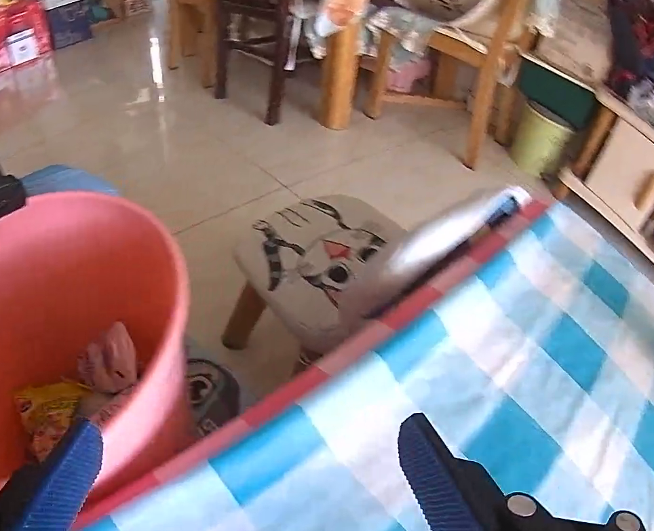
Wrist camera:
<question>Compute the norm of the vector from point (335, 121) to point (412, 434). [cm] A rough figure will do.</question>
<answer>Roughly 139 centimeters</answer>
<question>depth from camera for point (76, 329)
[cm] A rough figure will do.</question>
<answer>Roughly 31 centimeters</answer>
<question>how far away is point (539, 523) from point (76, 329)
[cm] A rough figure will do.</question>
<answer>Roughly 36 centimeters</answer>
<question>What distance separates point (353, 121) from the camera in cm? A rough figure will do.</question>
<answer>Roughly 147 centimeters</answer>
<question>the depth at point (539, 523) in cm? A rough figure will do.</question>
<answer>Roughly 6 centimeters</answer>
